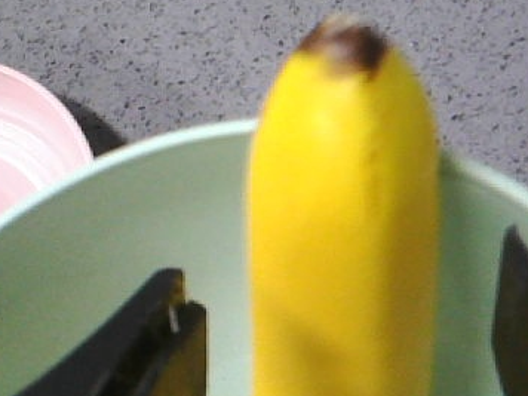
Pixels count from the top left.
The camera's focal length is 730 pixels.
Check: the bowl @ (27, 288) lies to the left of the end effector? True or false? True.
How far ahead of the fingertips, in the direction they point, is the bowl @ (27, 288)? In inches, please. About 2.4 in.
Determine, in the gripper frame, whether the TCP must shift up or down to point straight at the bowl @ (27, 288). Down.
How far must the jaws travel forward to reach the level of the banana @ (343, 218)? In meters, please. About 0.020 m.
